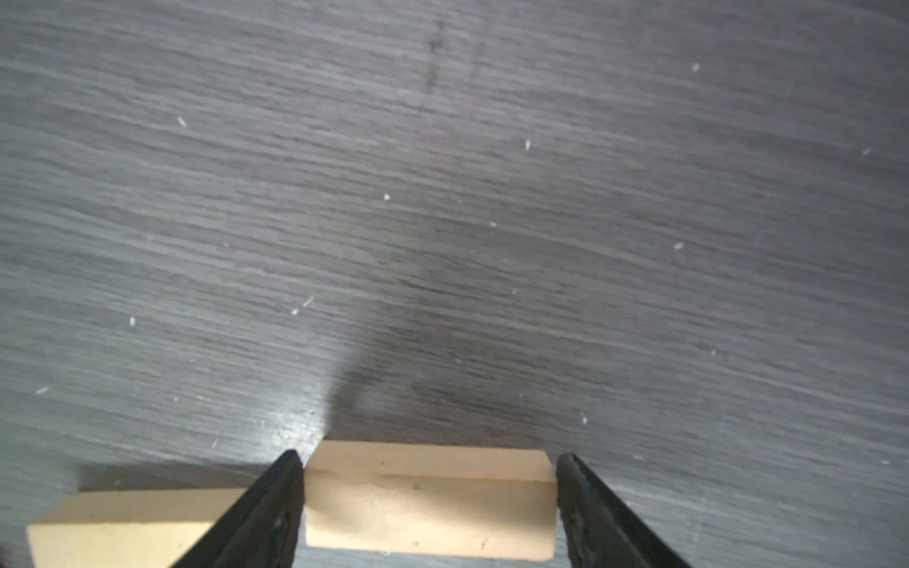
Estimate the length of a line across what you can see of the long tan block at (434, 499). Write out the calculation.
True size ≈ 6.8 cm
Opposite edges: (305, 493), (556, 506)
Size in the image = √((556 − 305)² + (506 − 493)²) = 251 px
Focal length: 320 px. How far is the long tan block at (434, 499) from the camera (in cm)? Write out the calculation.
Distance from the camera = focal length × true size / size in the image = 320 × 6.8 / 251 = 8.7 cm
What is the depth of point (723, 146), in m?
0.088
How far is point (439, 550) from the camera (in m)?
0.087
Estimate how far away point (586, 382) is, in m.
0.099
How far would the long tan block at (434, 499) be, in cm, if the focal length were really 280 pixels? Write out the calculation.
Distance from the camera = focal length × true size / size in the image = 280 × 6.8 / 251 = 7.6 cm
